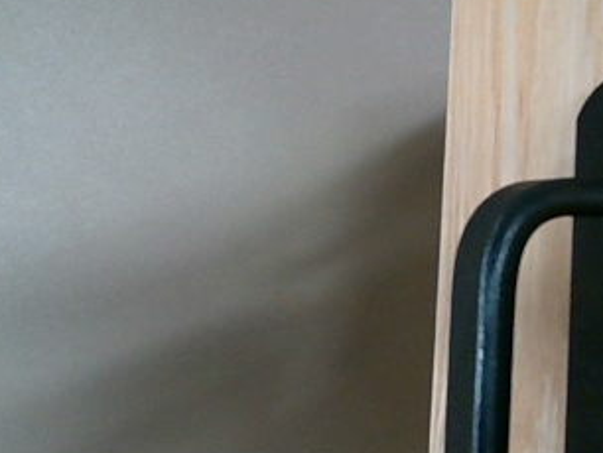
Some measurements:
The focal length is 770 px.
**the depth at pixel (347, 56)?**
The camera is 39.2 cm from pixel (347, 56).

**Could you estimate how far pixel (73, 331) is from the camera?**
Looks like 35.9 cm.

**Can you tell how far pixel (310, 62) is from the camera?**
38.7 cm from the camera.

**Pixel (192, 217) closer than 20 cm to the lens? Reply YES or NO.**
NO.

